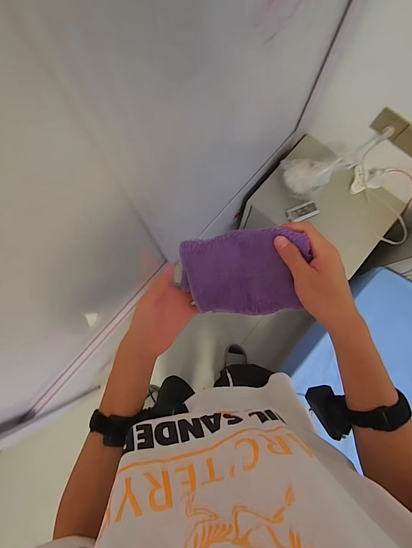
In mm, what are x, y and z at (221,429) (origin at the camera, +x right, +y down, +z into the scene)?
(18, 183, 339)

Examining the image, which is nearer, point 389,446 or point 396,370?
point 389,446

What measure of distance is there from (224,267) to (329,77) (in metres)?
0.825

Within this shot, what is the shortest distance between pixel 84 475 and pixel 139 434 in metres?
0.096

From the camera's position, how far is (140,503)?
0.277 metres

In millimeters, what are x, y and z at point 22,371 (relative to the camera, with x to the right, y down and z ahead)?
(-506, 270, 793)

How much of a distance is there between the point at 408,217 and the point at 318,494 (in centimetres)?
112.0

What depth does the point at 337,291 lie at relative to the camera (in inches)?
12.87

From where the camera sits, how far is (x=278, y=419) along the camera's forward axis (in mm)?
352

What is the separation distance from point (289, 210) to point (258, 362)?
0.720 m

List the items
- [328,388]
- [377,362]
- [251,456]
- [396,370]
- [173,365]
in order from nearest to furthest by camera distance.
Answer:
[251,456]
[377,362]
[328,388]
[396,370]
[173,365]

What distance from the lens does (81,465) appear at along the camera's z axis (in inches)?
14.33

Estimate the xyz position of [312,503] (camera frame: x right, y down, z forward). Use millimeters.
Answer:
(84, 182, 227)

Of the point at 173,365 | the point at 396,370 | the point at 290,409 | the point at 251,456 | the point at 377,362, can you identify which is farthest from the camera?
the point at 173,365

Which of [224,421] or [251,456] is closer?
[251,456]

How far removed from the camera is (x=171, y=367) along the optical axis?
4.532ft

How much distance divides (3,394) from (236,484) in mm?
727

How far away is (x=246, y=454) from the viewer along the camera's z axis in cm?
29.4

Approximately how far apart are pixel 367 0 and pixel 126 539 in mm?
1056

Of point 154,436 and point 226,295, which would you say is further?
point 226,295

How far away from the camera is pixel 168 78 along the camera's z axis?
1.270ft

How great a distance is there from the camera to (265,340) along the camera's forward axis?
1367mm

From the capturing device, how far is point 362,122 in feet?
3.112
